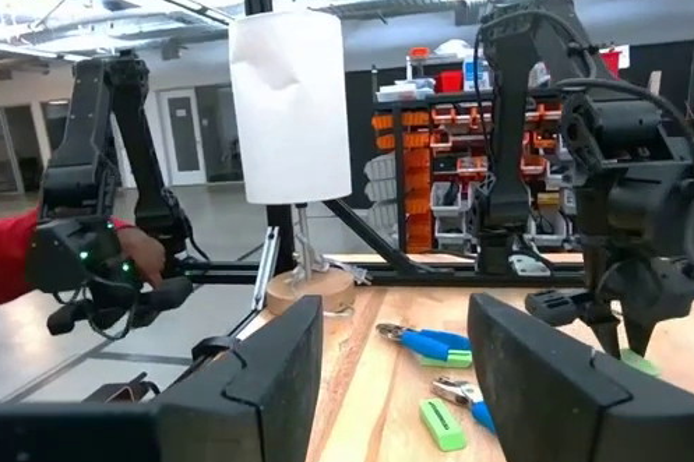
left or right of the gripper, the eraser located at x=443, y=426?
A. left
B. right
=> B
How far does the TCP still need to travel forward to reach the level of the eraser located at x=443, y=426?
A. 0.214m
B. 0.120m
=> A
My hand camera: how far up or down to the eraser located at x=443, y=426 from my aim?
A. up by 0.239m
B. down by 0.239m
=> B
